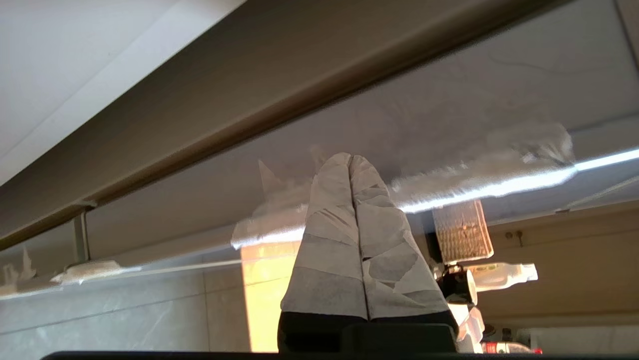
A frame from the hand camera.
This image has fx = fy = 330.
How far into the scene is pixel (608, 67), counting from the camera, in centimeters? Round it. 12 cm
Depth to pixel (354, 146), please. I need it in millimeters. 160 mm
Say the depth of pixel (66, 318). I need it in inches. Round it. 37 in
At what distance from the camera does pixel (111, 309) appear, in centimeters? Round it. 101 cm
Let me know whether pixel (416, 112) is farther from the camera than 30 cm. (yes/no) no
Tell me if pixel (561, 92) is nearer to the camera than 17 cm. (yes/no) yes
